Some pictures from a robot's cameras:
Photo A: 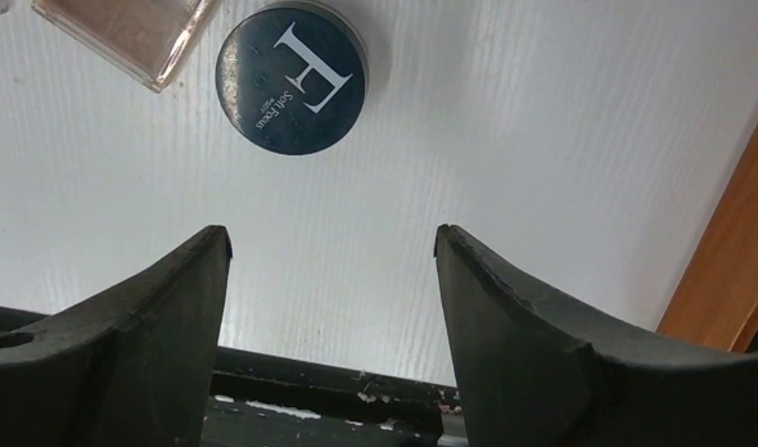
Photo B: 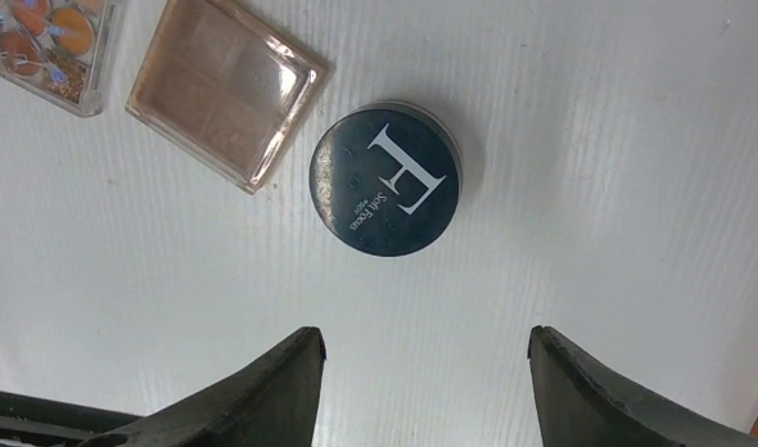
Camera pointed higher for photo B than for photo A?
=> Yes
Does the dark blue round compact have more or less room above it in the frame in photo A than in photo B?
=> Less
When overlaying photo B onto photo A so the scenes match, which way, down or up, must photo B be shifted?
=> Up
